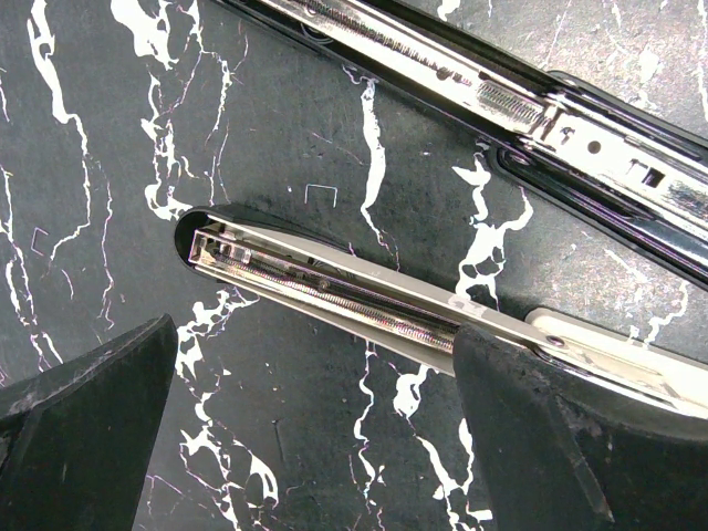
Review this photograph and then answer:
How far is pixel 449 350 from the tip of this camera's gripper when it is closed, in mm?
53

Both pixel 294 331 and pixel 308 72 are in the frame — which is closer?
pixel 308 72

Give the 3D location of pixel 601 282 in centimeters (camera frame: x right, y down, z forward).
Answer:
(8.9, 0.6, 17.9)

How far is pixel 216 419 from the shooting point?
23.2 centimetres

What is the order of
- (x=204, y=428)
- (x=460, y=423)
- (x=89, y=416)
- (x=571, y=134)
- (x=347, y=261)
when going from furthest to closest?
(x=204, y=428) → (x=460, y=423) → (x=347, y=261) → (x=571, y=134) → (x=89, y=416)

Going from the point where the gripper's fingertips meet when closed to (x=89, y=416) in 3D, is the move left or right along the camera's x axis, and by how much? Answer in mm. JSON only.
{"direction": "left", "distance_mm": 39}

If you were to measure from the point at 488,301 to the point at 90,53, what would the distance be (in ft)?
0.644

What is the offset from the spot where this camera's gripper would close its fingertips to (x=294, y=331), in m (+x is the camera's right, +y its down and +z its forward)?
(-0.013, 0.010, 0.062)

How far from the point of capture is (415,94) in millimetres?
155

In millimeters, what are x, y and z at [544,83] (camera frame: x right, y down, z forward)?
(56, -54, 146)

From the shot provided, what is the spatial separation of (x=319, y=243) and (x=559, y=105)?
9.9 cm

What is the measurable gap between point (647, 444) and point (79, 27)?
23.9 cm

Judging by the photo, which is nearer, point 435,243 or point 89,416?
point 89,416

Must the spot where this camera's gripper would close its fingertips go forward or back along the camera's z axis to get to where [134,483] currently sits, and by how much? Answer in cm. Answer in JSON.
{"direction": "back", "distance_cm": 3.5}

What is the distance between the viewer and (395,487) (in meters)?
0.219

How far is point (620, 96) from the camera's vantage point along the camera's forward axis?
0.537 feet

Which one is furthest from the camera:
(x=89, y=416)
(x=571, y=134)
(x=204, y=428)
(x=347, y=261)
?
(x=204, y=428)

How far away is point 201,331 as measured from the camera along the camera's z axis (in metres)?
0.221

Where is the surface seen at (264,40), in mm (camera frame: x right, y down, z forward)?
(-34, -87, 182)

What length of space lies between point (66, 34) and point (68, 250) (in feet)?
0.322

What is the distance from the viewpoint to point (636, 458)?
2.56 inches

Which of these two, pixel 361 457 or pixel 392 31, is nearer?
pixel 392 31

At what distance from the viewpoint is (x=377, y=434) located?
214 mm

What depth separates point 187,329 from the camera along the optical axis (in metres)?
0.222

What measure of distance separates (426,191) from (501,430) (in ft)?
0.322

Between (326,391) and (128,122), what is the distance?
14.7cm

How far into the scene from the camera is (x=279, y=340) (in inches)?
8.38
